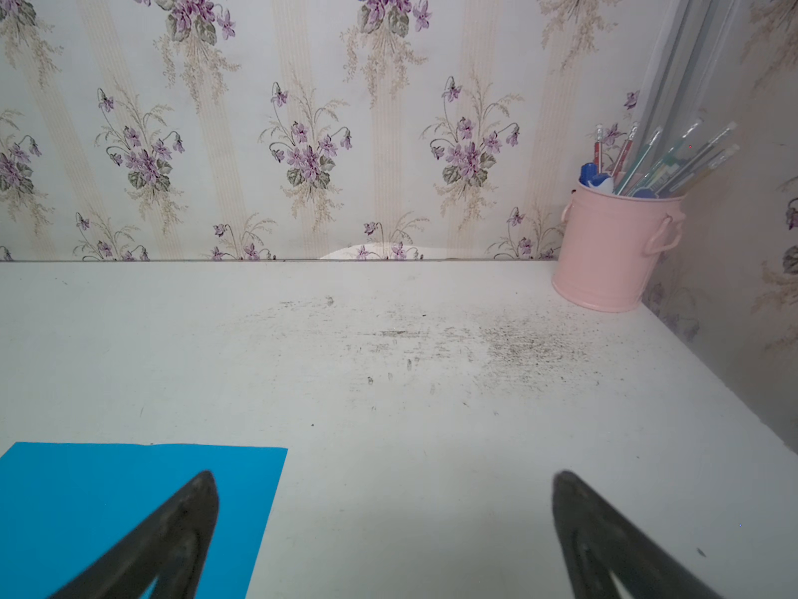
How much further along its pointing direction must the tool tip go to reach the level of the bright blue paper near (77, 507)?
Around 7 cm to go.
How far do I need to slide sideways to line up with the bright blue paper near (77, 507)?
20 cm left to line up with the bright blue paper near (77, 507).
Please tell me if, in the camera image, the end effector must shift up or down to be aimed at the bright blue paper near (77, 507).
In the picture, down.
